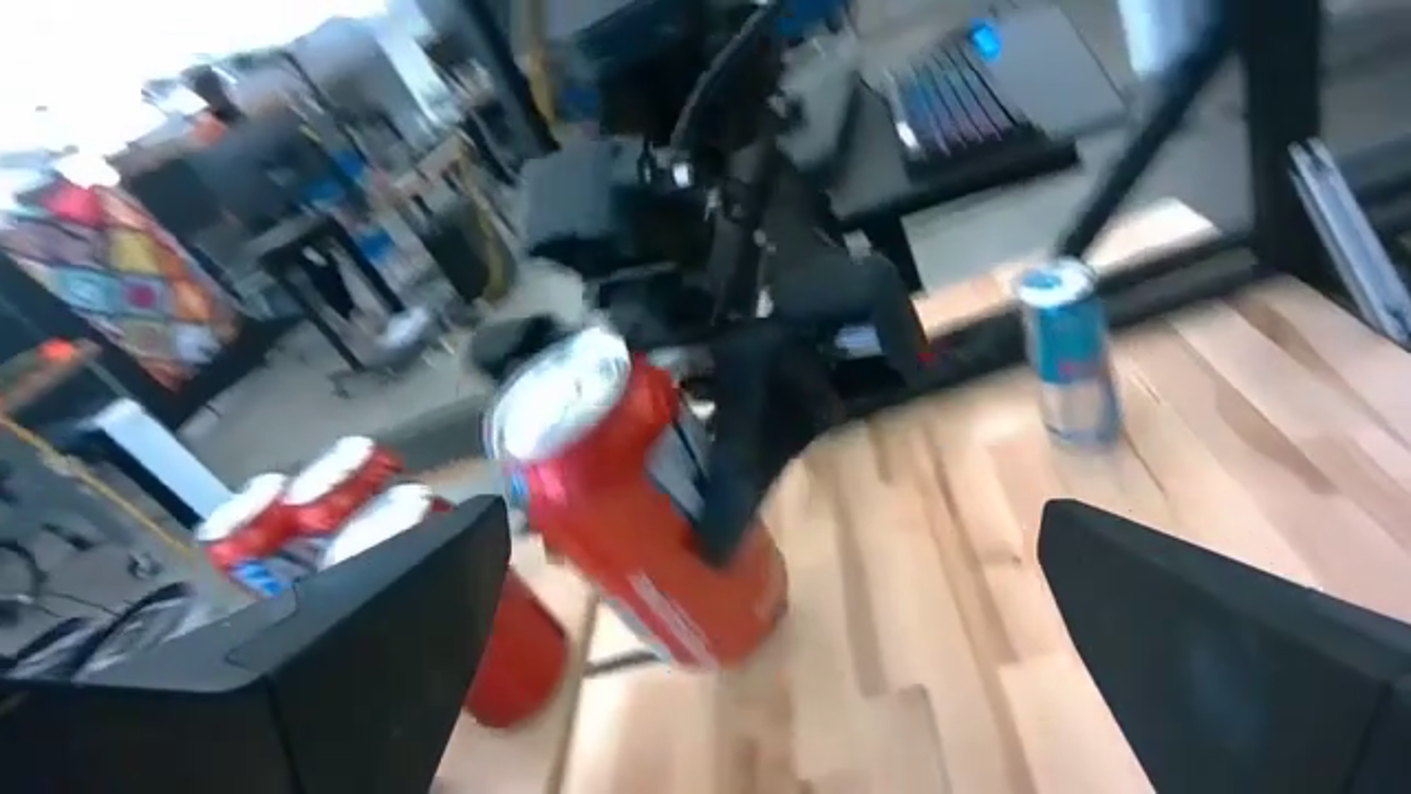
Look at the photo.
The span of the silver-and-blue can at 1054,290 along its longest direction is 13.9 centimetres.
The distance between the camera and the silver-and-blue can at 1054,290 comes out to 47.5 centimetres.
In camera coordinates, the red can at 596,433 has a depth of 21.3 centimetres.
